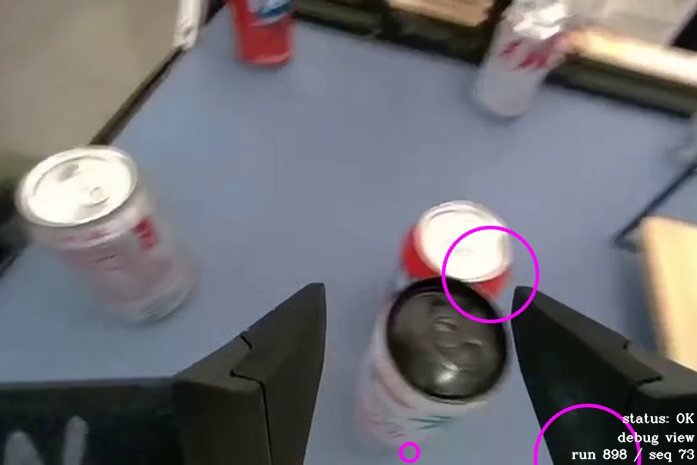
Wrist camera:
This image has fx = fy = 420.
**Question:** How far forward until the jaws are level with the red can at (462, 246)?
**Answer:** 12.9 centimeters

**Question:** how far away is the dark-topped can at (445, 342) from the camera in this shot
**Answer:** 17.3 centimeters

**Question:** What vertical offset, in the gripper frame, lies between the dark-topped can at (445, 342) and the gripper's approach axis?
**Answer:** 4.7 centimeters down

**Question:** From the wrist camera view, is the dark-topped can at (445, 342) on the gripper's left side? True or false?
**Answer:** false

